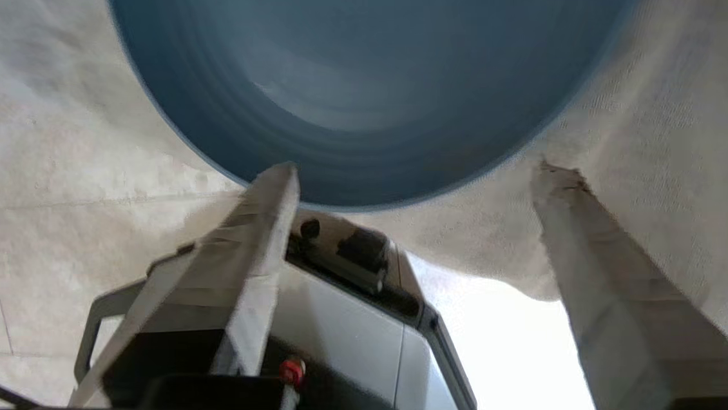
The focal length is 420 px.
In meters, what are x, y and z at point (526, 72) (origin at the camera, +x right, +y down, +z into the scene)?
(0.052, -0.042, 0.129)

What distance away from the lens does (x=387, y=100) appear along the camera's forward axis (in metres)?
0.154

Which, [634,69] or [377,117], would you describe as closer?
[634,69]

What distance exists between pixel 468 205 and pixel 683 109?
7.4 centimetres

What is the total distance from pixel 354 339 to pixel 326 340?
0.034 metres

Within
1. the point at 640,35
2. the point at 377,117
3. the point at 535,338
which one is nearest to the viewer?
the point at 640,35

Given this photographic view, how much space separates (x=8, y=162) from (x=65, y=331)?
15.19 inches

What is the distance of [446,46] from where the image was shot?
0.144 meters

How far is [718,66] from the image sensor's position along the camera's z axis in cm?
11.1

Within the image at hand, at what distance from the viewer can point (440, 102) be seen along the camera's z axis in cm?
14.4

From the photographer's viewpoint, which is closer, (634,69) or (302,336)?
(634,69)

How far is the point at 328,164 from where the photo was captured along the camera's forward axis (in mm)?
157

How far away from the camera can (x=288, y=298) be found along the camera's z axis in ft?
1.562

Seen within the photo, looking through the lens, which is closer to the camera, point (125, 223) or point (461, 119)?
point (461, 119)

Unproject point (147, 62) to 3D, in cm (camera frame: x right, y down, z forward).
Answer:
(-8.8, -5.8, 17.1)

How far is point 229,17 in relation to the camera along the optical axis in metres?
0.172

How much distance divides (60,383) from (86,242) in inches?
15.13

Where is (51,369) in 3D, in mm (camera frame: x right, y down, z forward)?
(-730, 385, 1004)

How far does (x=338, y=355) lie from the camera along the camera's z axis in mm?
471

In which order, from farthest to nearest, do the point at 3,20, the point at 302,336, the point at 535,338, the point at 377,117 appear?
the point at 535,338, the point at 302,336, the point at 3,20, the point at 377,117

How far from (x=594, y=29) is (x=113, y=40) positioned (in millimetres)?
192

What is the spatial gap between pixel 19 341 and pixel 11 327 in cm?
3.8

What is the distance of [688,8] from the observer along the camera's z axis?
0.359 ft
